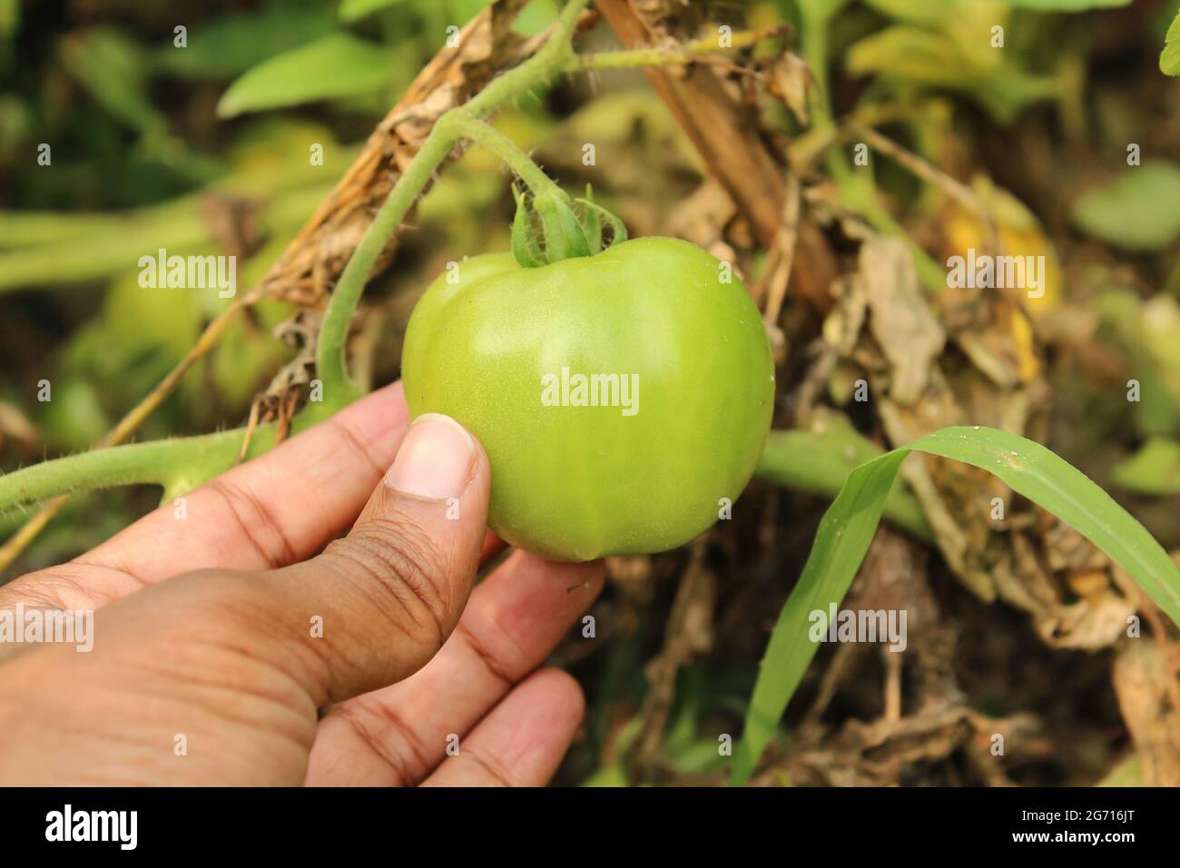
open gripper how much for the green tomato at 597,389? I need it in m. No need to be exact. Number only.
0.06
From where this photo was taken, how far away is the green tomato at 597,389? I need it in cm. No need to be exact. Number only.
25
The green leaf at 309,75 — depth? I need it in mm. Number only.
376
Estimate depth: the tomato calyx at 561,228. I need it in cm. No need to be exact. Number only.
27
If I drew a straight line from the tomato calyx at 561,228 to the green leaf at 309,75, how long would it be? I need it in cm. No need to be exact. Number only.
14
